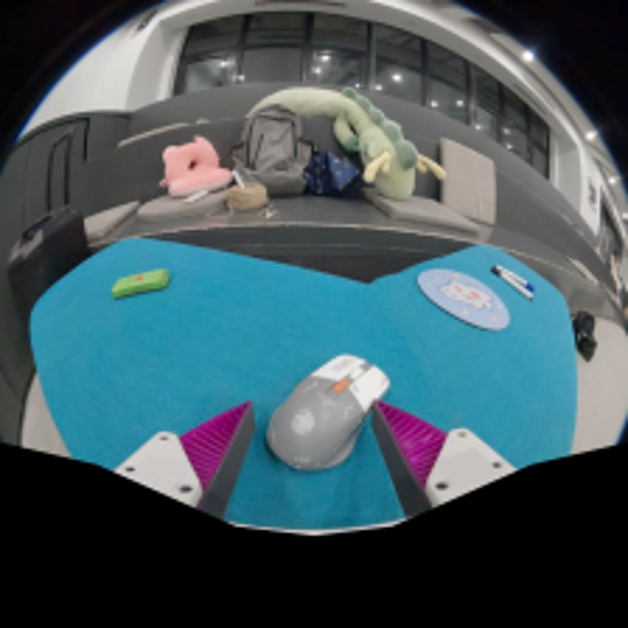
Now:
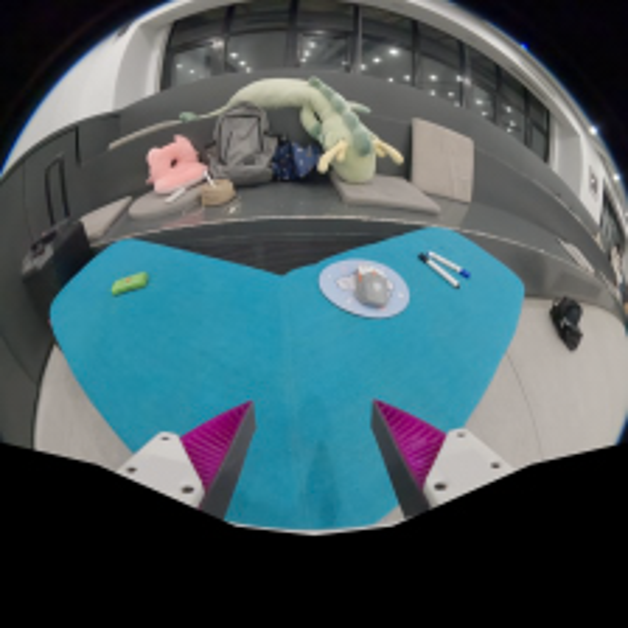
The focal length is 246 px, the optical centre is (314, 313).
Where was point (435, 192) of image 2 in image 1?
[465, 213]
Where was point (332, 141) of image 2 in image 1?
[376, 151]
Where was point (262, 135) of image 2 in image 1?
[296, 141]
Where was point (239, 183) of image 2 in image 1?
[270, 191]
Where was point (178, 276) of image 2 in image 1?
[215, 277]
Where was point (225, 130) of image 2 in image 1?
[256, 131]
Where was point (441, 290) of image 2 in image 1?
[521, 302]
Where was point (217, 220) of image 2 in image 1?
[252, 222]
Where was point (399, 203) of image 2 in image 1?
[444, 220]
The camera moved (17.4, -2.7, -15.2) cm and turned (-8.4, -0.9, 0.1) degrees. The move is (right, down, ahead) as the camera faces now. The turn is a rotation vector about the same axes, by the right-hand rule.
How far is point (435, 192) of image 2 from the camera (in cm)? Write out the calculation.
In image 1: (465, 213)
Lens distortion: too large to triangulate
Depth by eye ≈ 118.2 cm
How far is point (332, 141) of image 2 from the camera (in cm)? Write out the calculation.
In image 1: (376, 151)
Lens distortion: too large to triangulate
Depth by eye ≈ 82.6 cm
